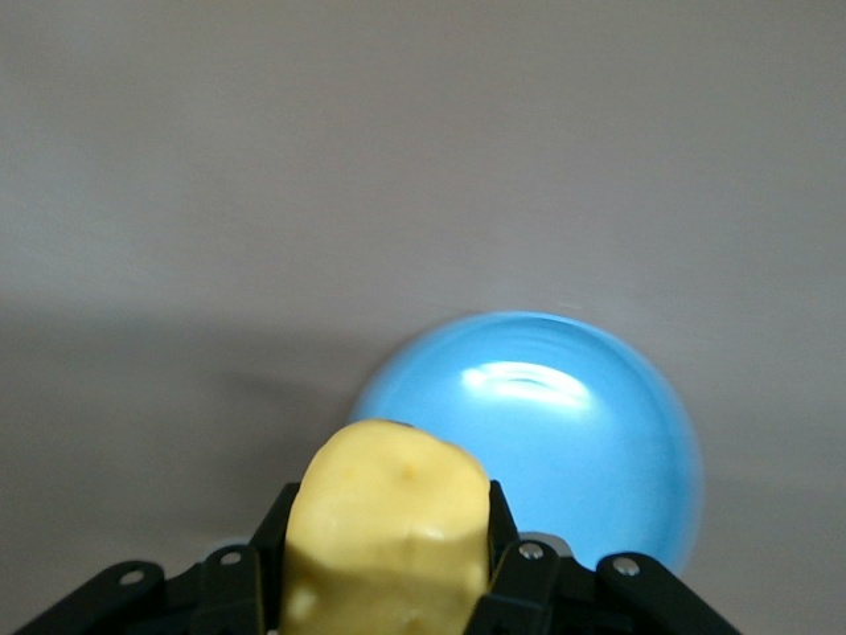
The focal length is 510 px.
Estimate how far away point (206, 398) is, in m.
0.312
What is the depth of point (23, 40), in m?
0.318
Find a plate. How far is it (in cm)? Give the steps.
Pixel: (565, 413)
Edge pixels: (420, 337), (698, 518)
Apparent span = sqrt((698 - 420)**2 + (518 - 337)**2) = 332 px
Actual span ~ 20.6 cm
Depth = focal length * actual span / apparent span = 510 * 20.6 / 332 = 31.6 cm
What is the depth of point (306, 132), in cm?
31.9
